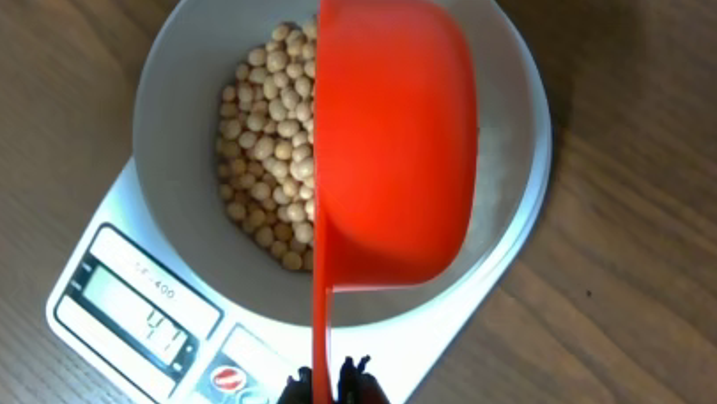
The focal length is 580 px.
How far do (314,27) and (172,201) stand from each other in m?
0.08

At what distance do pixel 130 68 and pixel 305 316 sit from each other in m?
0.16

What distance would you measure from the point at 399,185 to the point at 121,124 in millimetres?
212

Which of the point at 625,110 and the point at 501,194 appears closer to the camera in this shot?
the point at 501,194

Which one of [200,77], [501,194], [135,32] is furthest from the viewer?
[135,32]

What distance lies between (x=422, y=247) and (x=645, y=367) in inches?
7.36

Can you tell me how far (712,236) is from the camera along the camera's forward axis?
0.780 feet

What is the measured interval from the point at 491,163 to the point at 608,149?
76 mm

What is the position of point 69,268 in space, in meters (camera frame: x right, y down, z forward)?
(-0.130, 0.030, 0.248)

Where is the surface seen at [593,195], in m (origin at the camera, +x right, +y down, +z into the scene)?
(0.096, -0.002, 0.243)

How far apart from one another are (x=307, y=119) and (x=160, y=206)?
0.195ft

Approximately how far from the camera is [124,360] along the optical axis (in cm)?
24.6

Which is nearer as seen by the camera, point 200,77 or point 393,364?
point 200,77

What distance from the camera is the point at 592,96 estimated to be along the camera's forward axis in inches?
9.58

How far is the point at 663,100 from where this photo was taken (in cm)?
24.1

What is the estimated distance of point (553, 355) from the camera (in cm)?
24.3

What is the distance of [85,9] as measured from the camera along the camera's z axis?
10.57 inches

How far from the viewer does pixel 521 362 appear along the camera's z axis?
0.24 metres

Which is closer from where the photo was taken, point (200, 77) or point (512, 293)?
point (200, 77)

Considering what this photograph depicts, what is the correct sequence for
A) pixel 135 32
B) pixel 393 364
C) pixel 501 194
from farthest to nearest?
pixel 135 32 → pixel 393 364 → pixel 501 194

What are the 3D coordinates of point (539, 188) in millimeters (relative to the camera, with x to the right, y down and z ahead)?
(65, -5, 214)

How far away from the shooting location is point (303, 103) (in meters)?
0.20

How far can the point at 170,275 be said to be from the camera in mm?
239
